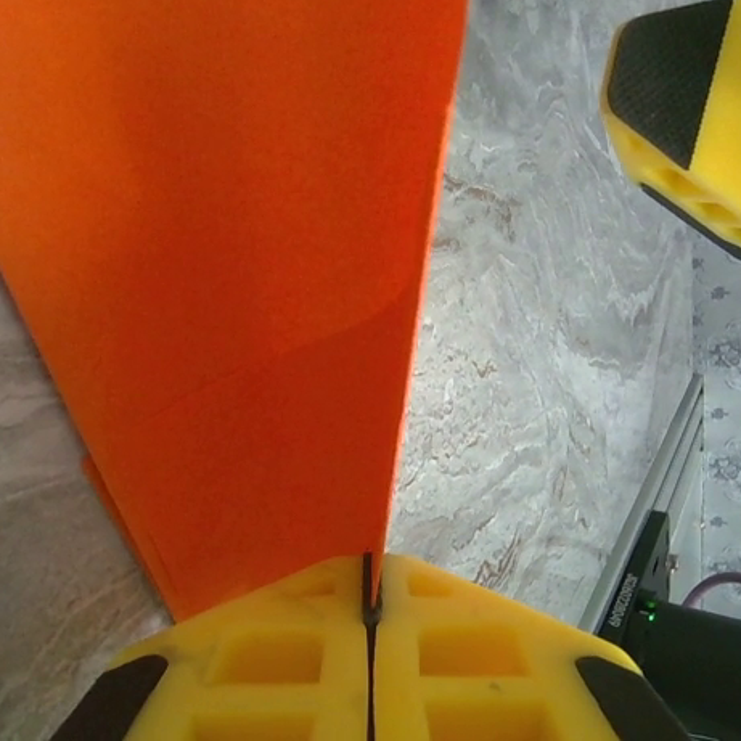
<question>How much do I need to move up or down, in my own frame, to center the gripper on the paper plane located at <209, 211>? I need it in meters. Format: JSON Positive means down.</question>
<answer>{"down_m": -0.052}</answer>
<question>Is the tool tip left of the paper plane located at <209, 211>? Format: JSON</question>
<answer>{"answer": false}</answer>
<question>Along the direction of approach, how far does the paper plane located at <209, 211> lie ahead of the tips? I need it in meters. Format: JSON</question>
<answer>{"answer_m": 0.018}</answer>
